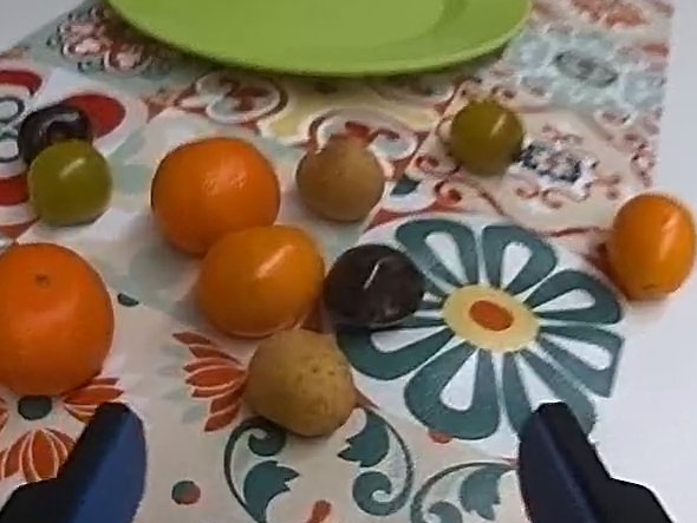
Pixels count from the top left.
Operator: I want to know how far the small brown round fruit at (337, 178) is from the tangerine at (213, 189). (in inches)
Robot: Approx. 1.7 in.
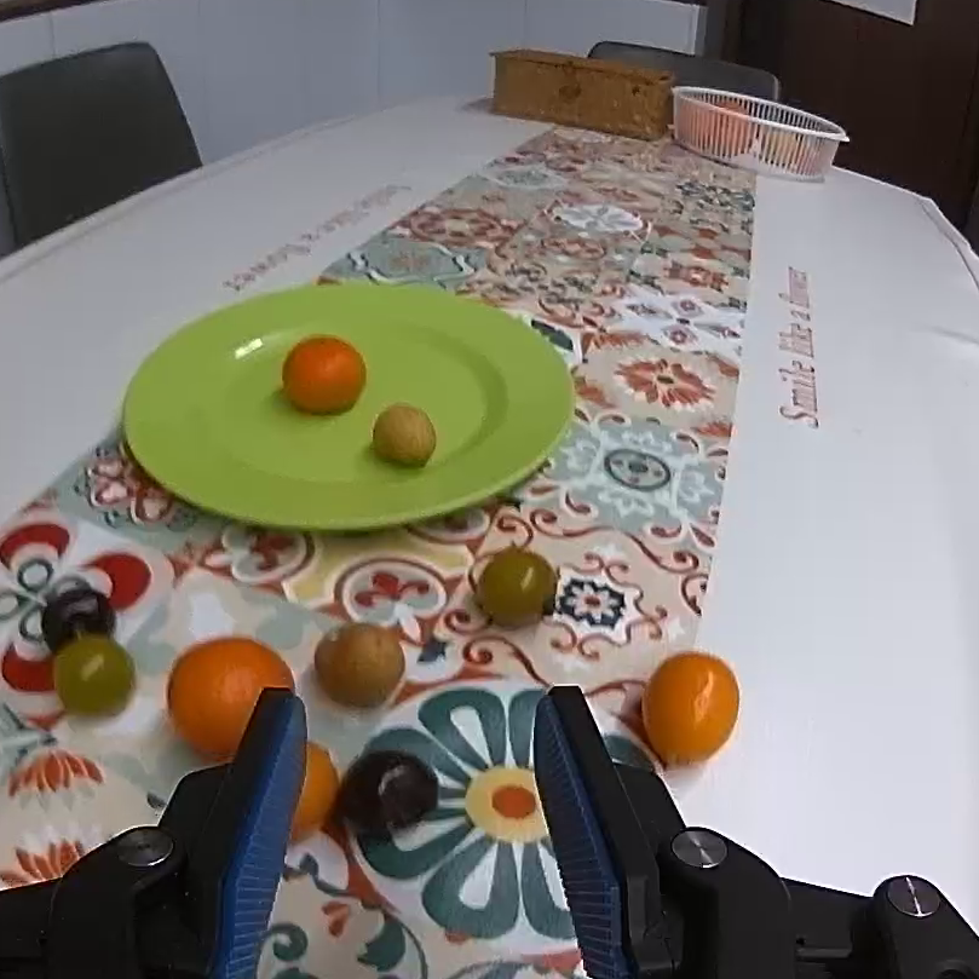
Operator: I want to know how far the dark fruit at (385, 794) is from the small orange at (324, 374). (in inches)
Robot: Approx. 8.3 in.
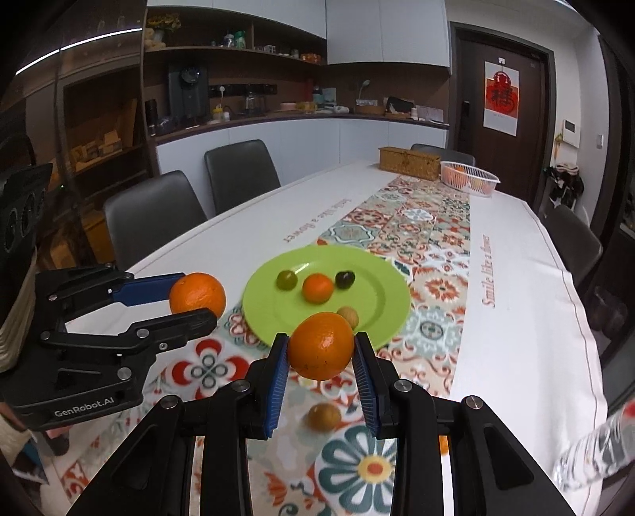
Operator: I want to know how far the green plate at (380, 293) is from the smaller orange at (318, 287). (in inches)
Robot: Approx. 3.4 in.
